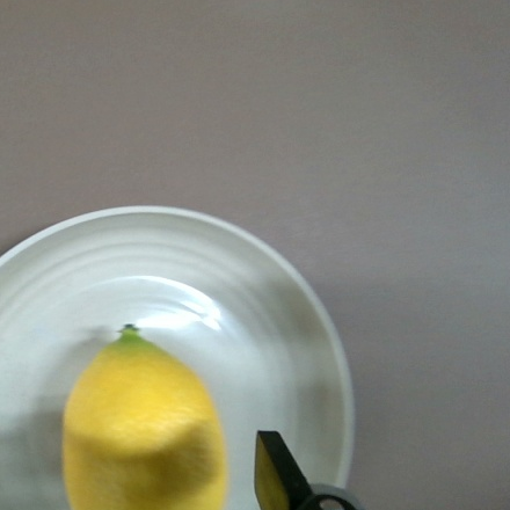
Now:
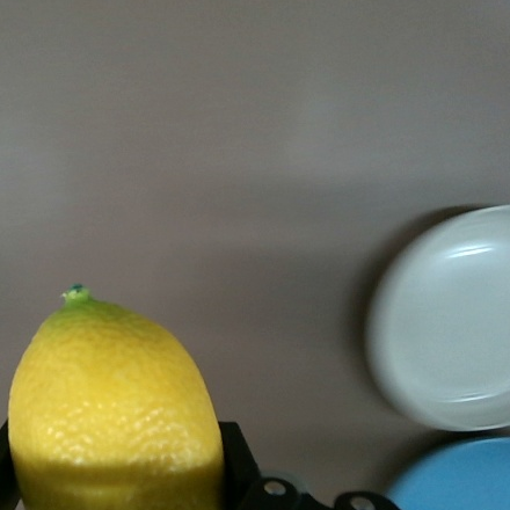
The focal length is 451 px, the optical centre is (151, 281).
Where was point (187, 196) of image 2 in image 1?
out of view
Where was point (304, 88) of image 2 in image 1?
out of view
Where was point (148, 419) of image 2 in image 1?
moved
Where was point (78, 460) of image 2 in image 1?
moved
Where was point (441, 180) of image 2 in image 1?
[39, 174]
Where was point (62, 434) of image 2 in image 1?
moved
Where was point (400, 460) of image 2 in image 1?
out of view
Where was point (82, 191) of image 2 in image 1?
out of view
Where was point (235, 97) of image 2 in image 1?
out of view
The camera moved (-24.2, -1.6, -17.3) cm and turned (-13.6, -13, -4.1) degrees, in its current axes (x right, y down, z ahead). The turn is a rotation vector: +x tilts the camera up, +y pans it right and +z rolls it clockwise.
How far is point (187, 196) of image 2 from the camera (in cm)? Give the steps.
Same point in image 1: out of view, so can't triangulate
Depth ≈ 36.9 cm
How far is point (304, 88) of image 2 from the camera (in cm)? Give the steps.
Same point in image 1: out of view, so can't triangulate
Depth ≈ 35.4 cm
